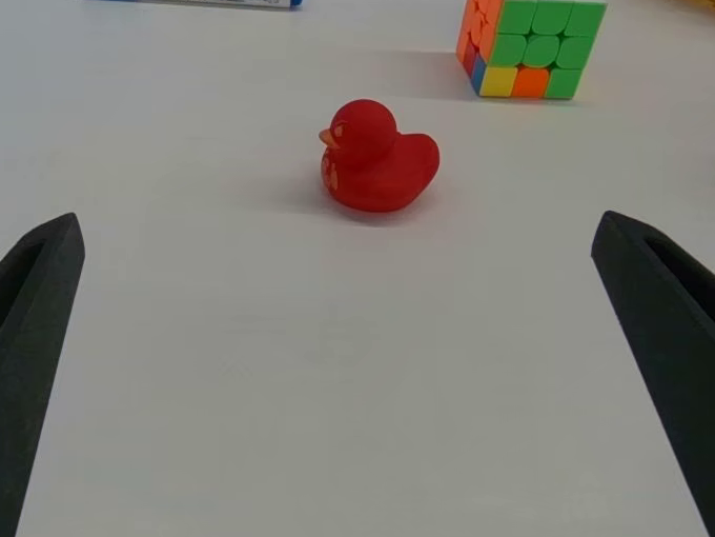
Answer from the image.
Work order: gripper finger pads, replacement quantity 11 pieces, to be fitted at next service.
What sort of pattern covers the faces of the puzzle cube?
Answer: A grid of coloured squares
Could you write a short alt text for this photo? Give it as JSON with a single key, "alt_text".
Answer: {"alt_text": "A toy duck and a puzzle cube on a pale tabletop, seen between two dark gripper fingers."}
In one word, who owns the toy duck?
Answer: Unknown
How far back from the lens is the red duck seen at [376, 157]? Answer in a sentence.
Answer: In camera coordinates, the red duck seen at [376, 157] has a depth of 0.278 metres.
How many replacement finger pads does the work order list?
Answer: 11 pieces
